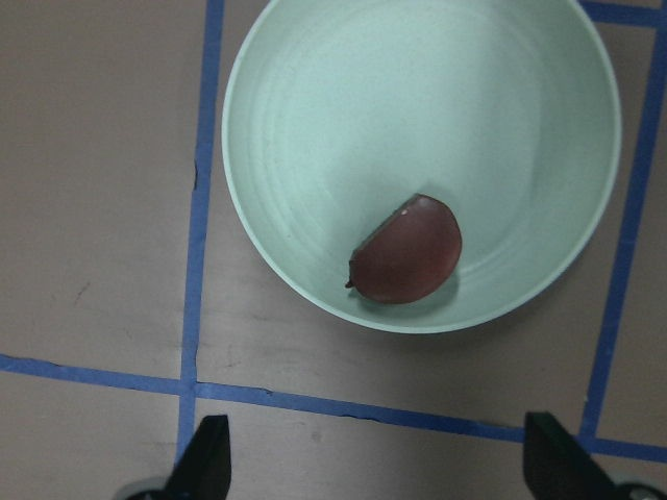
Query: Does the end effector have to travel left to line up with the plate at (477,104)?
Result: No.
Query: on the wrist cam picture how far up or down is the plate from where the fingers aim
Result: 126 mm up.
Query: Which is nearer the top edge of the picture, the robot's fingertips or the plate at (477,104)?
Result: The plate at (477,104).
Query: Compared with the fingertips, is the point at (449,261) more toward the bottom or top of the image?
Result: Top.
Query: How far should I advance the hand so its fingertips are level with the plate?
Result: 112 mm.
